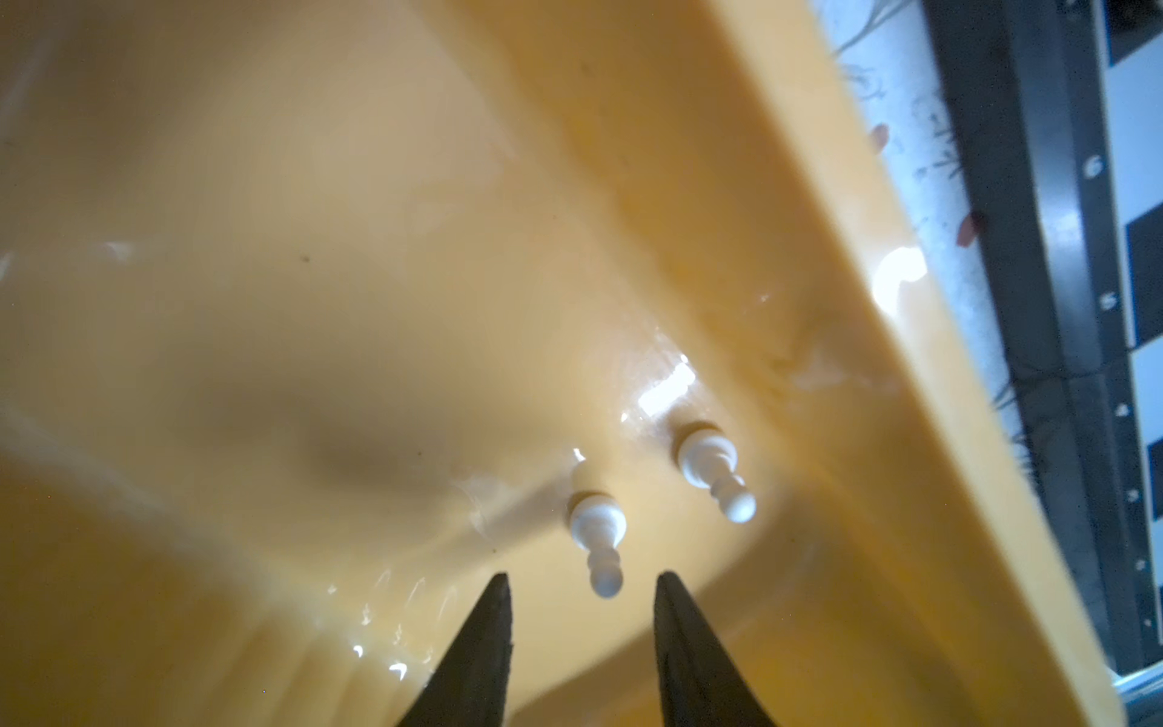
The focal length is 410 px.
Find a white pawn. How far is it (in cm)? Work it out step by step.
Location: (709, 458)
Opposite edges: (685, 439), (756, 505)
Span in pixels = sqrt((756 - 685)^2 + (505 - 439)^2) = 97 px
Real span: about 2.3 cm
Depth = focal length * real span / span in pixels = 410 * 2.3 / 97 = 9.7 cm
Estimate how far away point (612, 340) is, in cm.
10.1
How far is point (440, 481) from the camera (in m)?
0.11
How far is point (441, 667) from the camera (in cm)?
6.8
